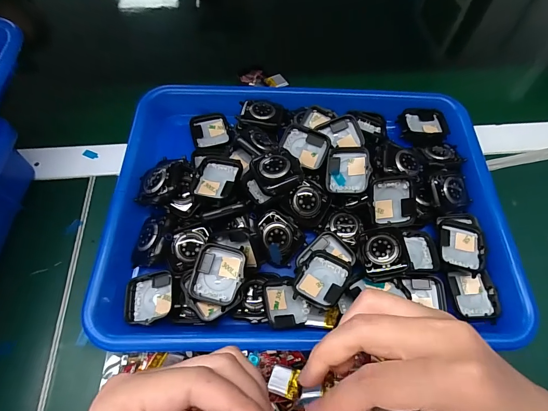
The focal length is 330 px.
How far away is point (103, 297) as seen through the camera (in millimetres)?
244

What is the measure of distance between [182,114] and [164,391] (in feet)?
0.888

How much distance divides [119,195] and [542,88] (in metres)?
1.034

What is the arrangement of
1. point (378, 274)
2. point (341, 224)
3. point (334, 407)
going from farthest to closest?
point (341, 224) > point (378, 274) > point (334, 407)

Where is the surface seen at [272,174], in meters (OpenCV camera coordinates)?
(-0.001, -0.024, 0.256)

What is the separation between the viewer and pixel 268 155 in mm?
269

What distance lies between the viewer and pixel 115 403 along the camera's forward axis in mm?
141

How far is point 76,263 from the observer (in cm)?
29.4

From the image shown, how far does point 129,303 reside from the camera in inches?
10.03

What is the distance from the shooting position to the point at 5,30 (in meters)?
0.285

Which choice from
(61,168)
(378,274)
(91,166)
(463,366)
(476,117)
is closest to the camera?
(463,366)

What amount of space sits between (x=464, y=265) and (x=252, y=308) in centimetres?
17.0

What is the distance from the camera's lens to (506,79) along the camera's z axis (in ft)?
2.979

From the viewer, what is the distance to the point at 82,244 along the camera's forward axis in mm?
305

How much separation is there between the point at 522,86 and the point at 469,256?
33.49 inches

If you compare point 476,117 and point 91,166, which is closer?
point 91,166

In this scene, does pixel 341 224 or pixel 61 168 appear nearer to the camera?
pixel 341 224

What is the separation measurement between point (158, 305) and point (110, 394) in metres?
0.107

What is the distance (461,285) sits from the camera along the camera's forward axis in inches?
10.22

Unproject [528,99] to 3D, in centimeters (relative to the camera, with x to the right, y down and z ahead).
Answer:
(67.7, -28.2, 84.2)

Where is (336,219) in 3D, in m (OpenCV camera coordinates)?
(0.054, 0.012, 0.280)

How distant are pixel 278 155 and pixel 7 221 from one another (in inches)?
9.27

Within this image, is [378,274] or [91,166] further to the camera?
[91,166]
